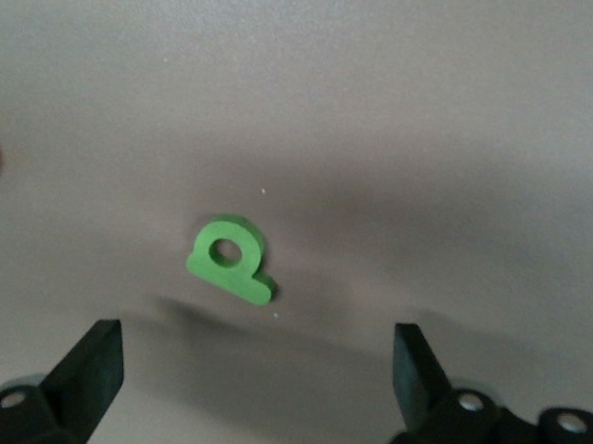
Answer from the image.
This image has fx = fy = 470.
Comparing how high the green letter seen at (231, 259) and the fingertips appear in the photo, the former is higher.
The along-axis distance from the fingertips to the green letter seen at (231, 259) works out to 1.1cm.
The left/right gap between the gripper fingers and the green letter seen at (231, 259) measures 1.2cm to the left.
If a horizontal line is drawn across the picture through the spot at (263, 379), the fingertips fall above it.
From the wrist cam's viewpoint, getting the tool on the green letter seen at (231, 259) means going up.
